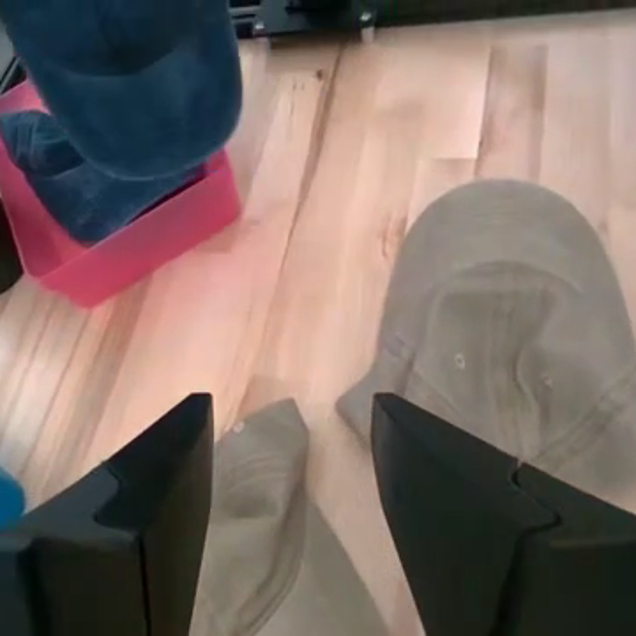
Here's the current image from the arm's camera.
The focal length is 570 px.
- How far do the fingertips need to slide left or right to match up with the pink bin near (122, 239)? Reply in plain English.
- Probably 10.6 cm left.
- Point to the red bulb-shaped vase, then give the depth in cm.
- No red bulb-shaped vase in view, so I can't say.
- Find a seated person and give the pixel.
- I can't answer that: there isn't a seated person in the photo.
